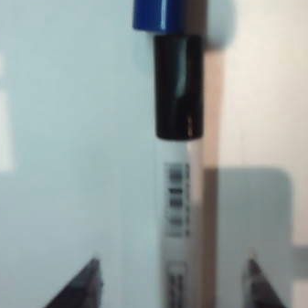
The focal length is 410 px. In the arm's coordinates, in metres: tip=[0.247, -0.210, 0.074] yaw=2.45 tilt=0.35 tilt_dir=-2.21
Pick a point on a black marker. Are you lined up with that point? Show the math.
Black marker: at (176, 236)
Spot straight below the gripper: (185, 215)
Error right in the image: about -0.002 m
Error up in the image: about -0.007 m
Image right, in the arm's axes = (cos(yaw), sin(yaw)) = (cos(2.45), sin(2.45)) = (-0.770, 0.638)
Image up, in the arm's axes = (-sin(yaw), cos(yaw)) = (-0.638, -0.770)
Move = error right * image right + error up * image up = -0.002 * (-0.770, 0.638) + (-0.007) * (-0.638, -0.770) = (0.006, 0.004) m
Target = tip + move = (0.247, -0.210) + (0.006, 0.004) = (0.253, -0.206) m
Distance to move = sqrt(0.006^2 + 0.004^2) = 0.007 m
Lined up (within 0.02 m)? 0.007 < 0.02, so yes
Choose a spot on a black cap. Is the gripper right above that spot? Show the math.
Black cap: at (178, 88)
Spot straight below the gripper: (185, 215)
Error right in the image: about -0.002 m
Error up in the image: about 0.040 m
Image right, in the arm's axes = (cos(yaw), sin(yaw)) = (cos(2.45), sin(2.45)) = (-0.770, 0.638)
Image up, in the arm's axes = (-sin(yaw), cos(yaw)) = (-0.638, -0.770)
Move = error right * image right + error up * image up = -0.002 * (-0.770, 0.638) + 0.040 * (-0.638, -0.770) = (-0.024, -0.032) m
Target = tip + move = (0.247, -0.210) + (-0.024, -0.032) = (0.223, -0.242) m
Distance to move = sqrt((-0.024)^2 + (-0.032)^2) = 0.040 m
Lined up (within 0.02 m)? 0.040 >= 0.02, so no
